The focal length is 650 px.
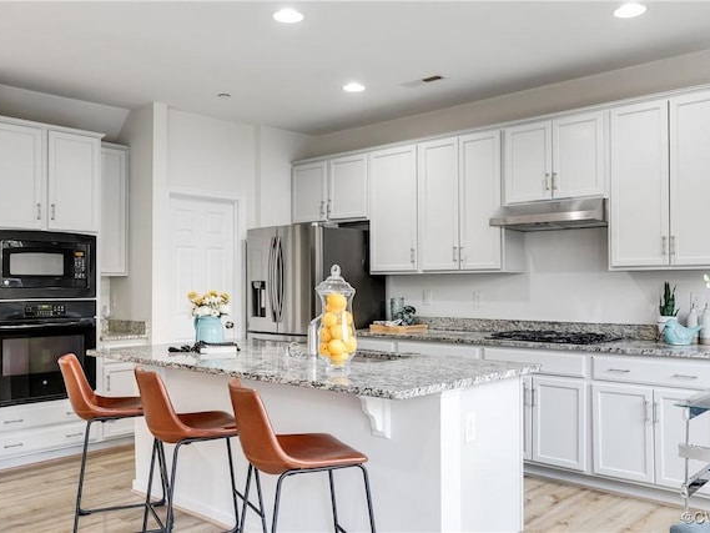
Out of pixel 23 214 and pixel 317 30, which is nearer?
pixel 317 30

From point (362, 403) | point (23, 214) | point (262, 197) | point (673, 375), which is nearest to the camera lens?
point (362, 403)

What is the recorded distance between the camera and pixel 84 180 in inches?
194

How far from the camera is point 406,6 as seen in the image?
132 inches

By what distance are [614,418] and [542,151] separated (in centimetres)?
178

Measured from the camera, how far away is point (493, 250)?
183 inches

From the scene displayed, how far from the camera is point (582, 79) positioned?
14.8 ft

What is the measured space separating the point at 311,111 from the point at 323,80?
85cm

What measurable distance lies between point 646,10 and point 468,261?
2023 mm

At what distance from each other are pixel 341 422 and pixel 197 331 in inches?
48.3

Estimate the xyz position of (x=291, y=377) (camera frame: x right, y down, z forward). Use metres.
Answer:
(-0.24, 0.42, 2.48)

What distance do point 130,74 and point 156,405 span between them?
2.64 meters

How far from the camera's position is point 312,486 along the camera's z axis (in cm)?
287

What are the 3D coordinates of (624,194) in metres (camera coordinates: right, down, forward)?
(1.66, -0.45, 4.01)

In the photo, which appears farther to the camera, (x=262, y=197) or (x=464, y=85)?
(x=262, y=197)

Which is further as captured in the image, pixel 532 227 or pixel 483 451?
pixel 532 227

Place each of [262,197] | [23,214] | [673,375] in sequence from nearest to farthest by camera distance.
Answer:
[673,375] → [23,214] → [262,197]

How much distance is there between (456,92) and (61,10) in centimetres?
271

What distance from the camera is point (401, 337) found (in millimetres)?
4771

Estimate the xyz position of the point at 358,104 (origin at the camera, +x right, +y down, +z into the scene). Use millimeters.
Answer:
(30, -1289, 5195)

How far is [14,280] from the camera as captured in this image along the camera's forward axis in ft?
14.6

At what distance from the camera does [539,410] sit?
4.10m

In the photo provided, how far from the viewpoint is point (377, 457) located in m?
2.60
